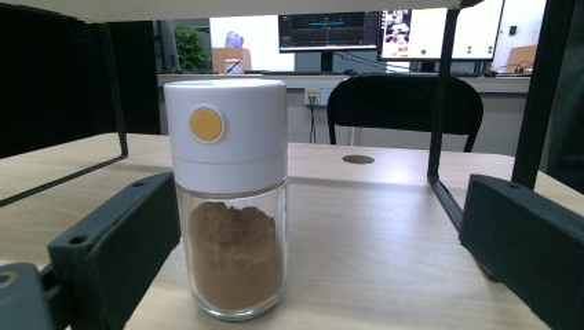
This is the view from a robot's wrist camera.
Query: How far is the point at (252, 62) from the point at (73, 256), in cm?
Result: Roughly 485.7 centimetres.
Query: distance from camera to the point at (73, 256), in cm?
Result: It's roughly 5.6 centimetres from the lens.
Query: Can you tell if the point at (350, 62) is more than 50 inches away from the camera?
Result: Yes
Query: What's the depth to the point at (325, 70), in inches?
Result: Approximately 75.5 inches.
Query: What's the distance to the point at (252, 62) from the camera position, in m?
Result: Roughly 4.613 metres from the viewpoint.
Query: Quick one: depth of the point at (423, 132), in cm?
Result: I'd say 143.6 centimetres.
